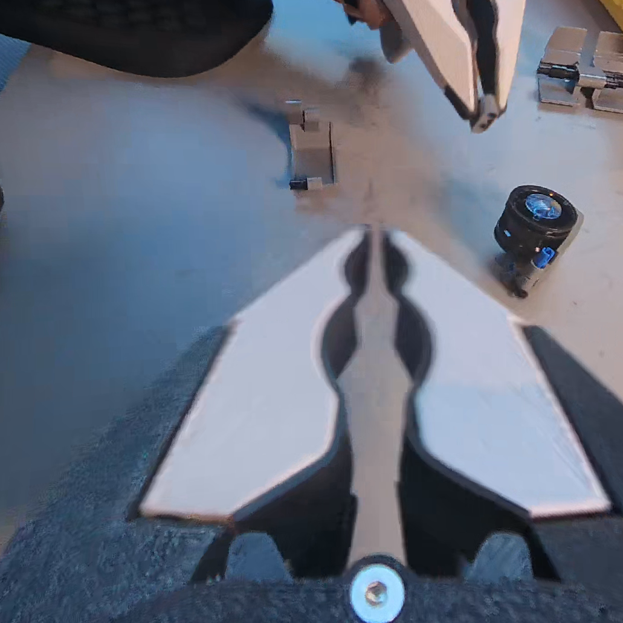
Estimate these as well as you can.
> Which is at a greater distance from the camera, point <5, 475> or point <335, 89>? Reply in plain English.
As for point <5, 475> and point <335, 89>, the farther away is point <335, 89>.
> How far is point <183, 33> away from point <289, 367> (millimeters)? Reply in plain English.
From point <183, 33> to point <289, 367> it is 285 millimetres.
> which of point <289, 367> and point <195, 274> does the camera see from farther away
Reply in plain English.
Of point <289, 367> and point <195, 274>, the more remote from the camera is point <195, 274>.
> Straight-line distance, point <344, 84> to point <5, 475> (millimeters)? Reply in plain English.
The actual distance between point <344, 84> and point <5, 475> is close to 256 millimetres.
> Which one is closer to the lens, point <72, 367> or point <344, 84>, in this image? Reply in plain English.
Of point <72, 367> and point <344, 84>, nearest the camera position is point <72, 367>.
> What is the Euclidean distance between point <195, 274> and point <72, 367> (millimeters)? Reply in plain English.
The Euclidean distance from point <195, 274> to point <72, 367> measures 61 millimetres.
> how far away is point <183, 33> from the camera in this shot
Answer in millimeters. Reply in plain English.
Point <183, 33> appears at a camera distance of 299 millimetres.
